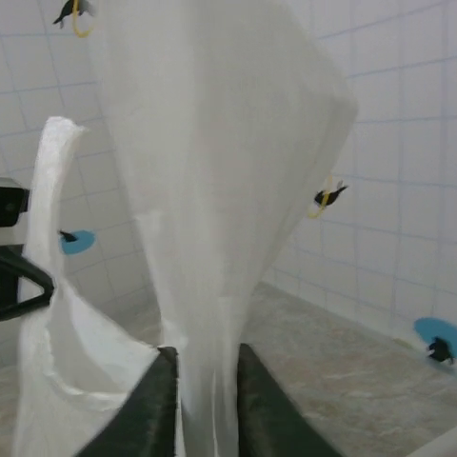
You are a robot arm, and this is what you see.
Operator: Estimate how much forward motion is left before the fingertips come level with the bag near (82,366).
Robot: Roughly 119 mm.
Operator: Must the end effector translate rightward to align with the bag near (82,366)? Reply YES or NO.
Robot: NO.
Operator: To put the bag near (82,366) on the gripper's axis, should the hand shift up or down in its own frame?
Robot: Down.
